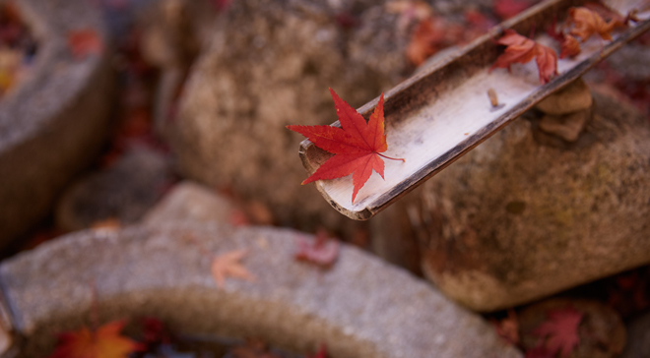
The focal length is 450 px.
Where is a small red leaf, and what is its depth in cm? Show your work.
Location: (527, 54)
Endpoints: (497, 42), (556, 67)
Span in the image = √((556 − 497)² + (67 − 42)²) = 64 px
True span ≈ 3.9 cm
Depth = focal length × true span ÷ span in the image = 450 × 3.9 ÷ 64 = 27.4 cm
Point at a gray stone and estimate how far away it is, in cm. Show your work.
Location: (115, 191)
Endpoints: (56, 221), (169, 165)
Span in the image = √((169 − 56)² + (221 − 165)²) = 126 px
True span ≈ 17.6 cm
Depth = focal length × true span ÷ span in the image = 450 × 17.6 ÷ 126 = 62.9 cm
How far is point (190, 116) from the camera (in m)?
0.575
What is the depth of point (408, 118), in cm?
26.7
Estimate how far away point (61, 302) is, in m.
0.367
